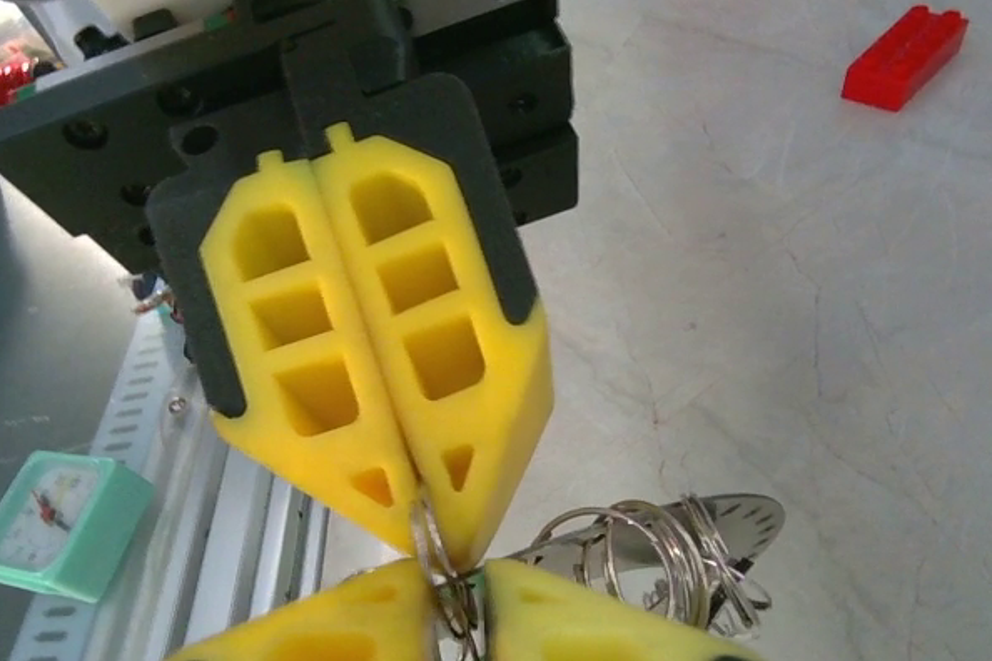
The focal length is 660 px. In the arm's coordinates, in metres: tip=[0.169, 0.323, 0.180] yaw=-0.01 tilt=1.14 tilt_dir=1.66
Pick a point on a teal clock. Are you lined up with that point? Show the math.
Teal clock: pixel (59, 521)
Spot straight below the gripper: below the picture
Offset right in the picture ≈ -0.222 m
Offset up in the picture ≈ 0.093 m
Picture right, in the arm's axes = (cos(yaw), sin(yaw)) = (cos(-0.01), sin(-0.01)) = (1.000, -0.010)
Picture up, in the arm's axes = (-sin(yaw), cos(yaw)) = (0.010, 1.000)
Move = offset right · picture right + offset up · picture up = -0.222 · (1.000, -0.010) + 0.093 · (0.010, 1.000) = (-0.221, 0.095) m
Goal = tip + move = (0.169, 0.323) + (-0.221, 0.095) = (-0.052, 0.418) m
Distance to move = √((-0.221)² + 0.095²) = 0.241 m
Lined up (within 0.02 m)? 0.241 ≥ 0.02, so no
